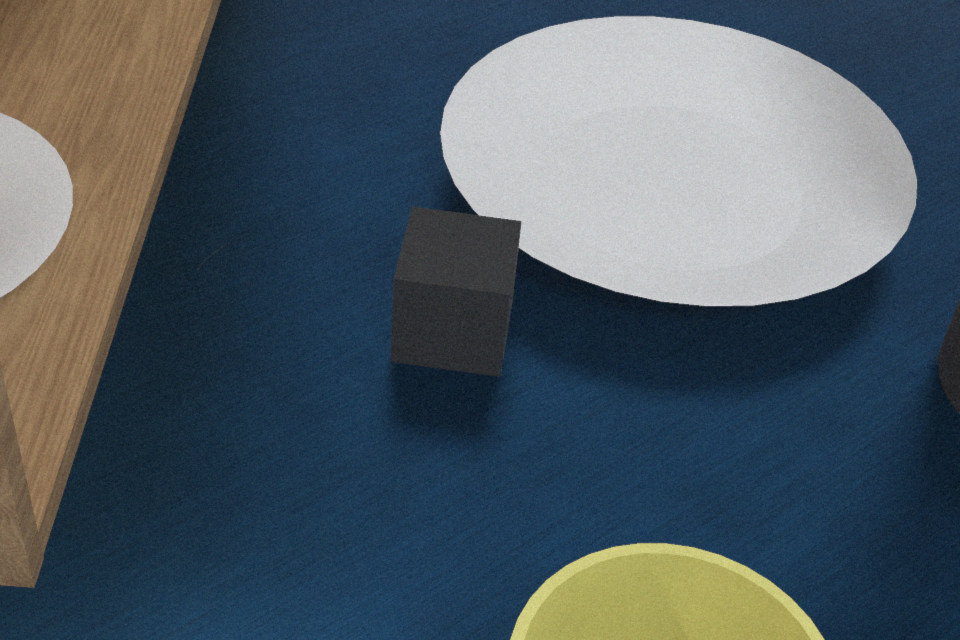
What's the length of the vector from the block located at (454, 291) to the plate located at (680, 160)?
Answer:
Approx. 17 centimetres.
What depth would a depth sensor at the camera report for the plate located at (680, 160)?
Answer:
Approx. 63 centimetres.
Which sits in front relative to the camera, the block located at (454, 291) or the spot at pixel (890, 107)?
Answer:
The block located at (454, 291).
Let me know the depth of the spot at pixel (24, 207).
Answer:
Approx. 55 centimetres.
